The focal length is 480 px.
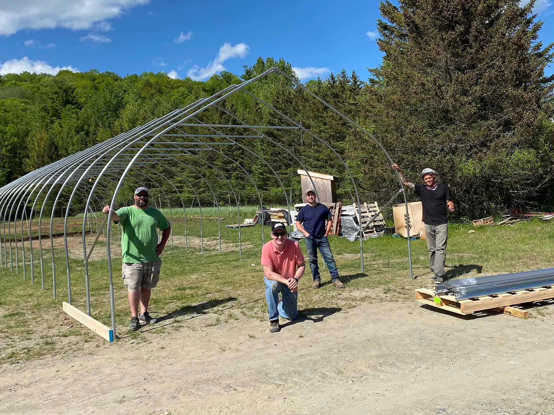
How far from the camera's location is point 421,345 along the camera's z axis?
18.3ft

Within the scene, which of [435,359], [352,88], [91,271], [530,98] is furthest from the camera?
[352,88]

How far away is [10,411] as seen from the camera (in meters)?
4.65

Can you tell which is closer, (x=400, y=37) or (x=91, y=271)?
(x=91, y=271)

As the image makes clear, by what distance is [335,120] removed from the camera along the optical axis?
33.9 meters

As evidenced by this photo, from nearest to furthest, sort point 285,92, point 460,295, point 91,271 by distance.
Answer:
point 460,295 < point 91,271 < point 285,92

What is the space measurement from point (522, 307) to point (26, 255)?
1719 cm

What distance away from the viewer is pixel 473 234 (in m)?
16.1

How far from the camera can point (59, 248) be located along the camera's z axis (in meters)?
21.4

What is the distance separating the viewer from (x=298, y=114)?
3925 centimetres

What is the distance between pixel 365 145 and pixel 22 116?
66.6 m

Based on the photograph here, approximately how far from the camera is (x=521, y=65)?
18192 mm

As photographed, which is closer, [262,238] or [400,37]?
[262,238]

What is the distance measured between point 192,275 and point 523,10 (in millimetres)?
17564

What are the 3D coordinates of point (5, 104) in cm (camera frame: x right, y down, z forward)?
(-4178, -1602, 7583)

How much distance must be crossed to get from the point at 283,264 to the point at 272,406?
2.57 m

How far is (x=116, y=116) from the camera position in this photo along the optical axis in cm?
6843

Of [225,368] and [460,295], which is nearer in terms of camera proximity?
[225,368]

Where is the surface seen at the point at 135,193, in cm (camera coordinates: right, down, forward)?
(-206, -20, 711)

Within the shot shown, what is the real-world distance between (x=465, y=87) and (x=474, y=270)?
11155 mm

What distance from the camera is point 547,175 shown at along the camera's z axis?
19.6 meters

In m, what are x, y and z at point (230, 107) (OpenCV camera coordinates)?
(-4.64, -10.01, 47.78)

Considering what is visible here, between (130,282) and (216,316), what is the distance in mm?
1490
